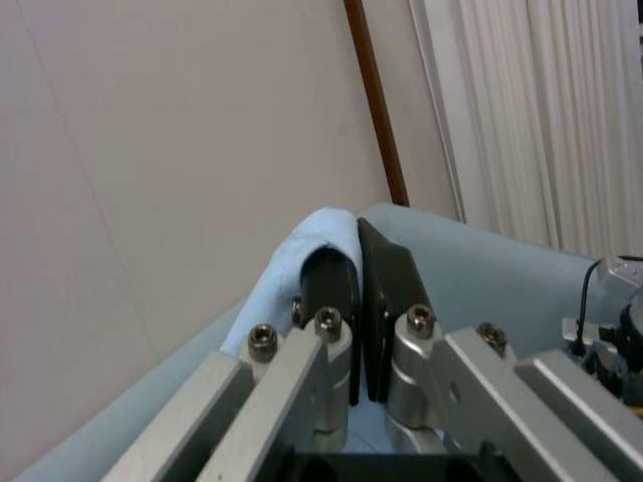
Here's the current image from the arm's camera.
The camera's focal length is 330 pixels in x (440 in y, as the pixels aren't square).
The z-distance from the camera to the surface at (156, 202) is 22.2 inches.
As for the surface at (349, 250) and the surface at (175, 197), the farther away is the surface at (175, 197).
The distance from the camera to the surface at (24, 117) is 17.9 inches.
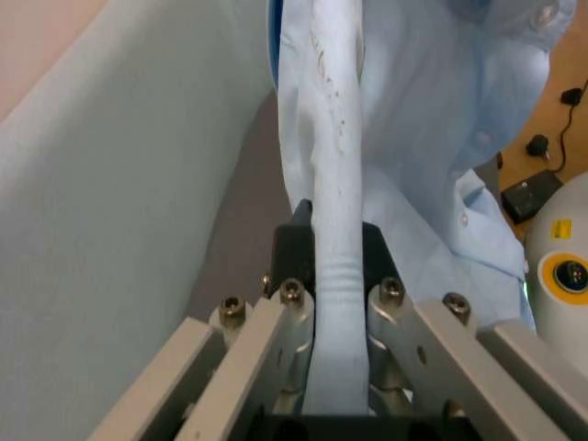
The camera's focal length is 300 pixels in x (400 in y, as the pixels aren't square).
The z-distance from the camera to the surface at (225, 58) is 32.1 inches.
As for the surface at (530, 247) and the surface at (226, 137), the farther away is the surface at (226, 137).
The distance from the camera to the surface at (158, 138) is 24.6 inches.
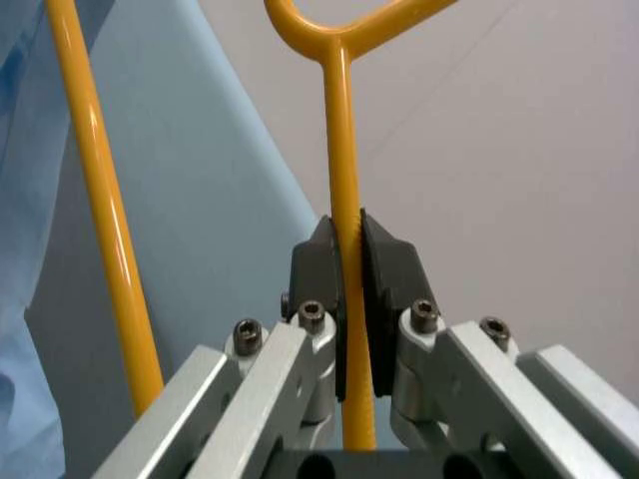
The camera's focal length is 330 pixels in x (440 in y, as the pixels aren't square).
The z-distance from the camera to the surface at (459, 174) is 25.8 inches.
As for the surface at (302, 368) and the surface at (509, 303), the farther away is the surface at (509, 303).
The distance from the camera to the surface at (321, 344) is 3.4 inches.
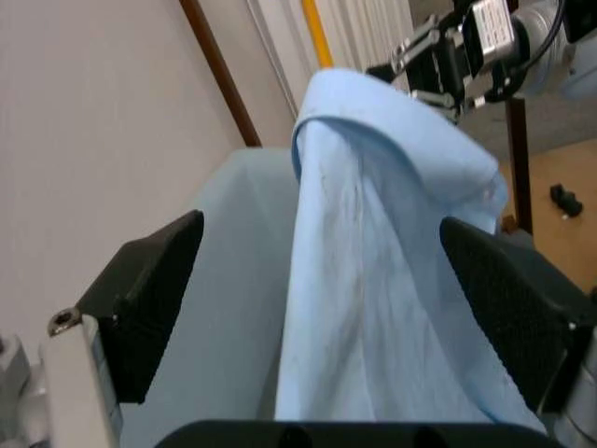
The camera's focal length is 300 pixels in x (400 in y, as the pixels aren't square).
The z-distance from the camera to the surface at (432, 31) is 12.0 inches.
As for the surface at (26, 270) and the surface at (280, 317), the farther away is the surface at (280, 317).
The distance from the camera to the surface at (493, 47) is 10.4 inches.
